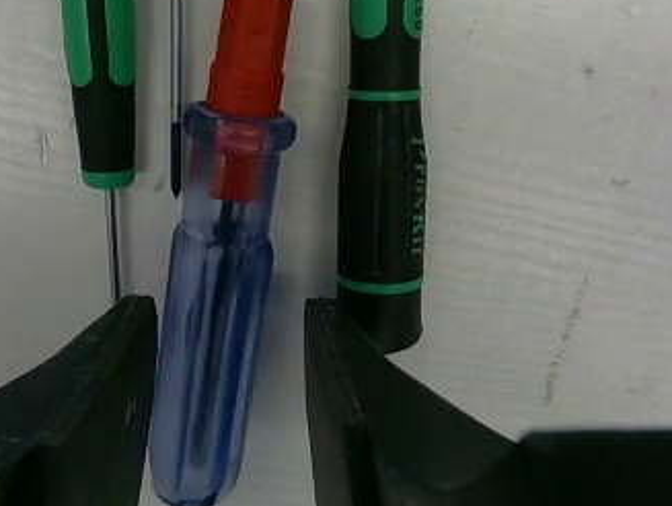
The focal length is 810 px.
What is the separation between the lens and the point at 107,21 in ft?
0.44

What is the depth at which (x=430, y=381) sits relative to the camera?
0.17 m

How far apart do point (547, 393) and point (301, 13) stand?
96 millimetres

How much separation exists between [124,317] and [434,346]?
2.80 inches

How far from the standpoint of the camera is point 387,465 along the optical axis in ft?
0.24

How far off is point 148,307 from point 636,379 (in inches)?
4.21

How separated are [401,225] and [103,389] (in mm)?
68

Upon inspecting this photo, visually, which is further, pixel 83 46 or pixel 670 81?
pixel 670 81

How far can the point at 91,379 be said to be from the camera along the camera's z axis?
0.324ft

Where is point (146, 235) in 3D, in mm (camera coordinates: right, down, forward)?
(-38, -3, 157)

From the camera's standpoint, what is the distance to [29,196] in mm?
152

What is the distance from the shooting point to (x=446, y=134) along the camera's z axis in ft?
0.52

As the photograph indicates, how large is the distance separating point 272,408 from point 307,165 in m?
0.05

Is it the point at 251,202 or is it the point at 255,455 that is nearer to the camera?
the point at 251,202

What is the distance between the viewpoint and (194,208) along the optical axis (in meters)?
0.14

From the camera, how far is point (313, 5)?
0.478ft

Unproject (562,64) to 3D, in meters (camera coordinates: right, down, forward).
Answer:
(0.042, -0.036, 0.155)

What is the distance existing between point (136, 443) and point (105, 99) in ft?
0.20

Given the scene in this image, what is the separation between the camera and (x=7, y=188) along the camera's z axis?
0.15 metres

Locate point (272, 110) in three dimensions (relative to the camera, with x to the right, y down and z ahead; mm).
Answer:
(-11, -25, 139)

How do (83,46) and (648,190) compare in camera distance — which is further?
(648,190)
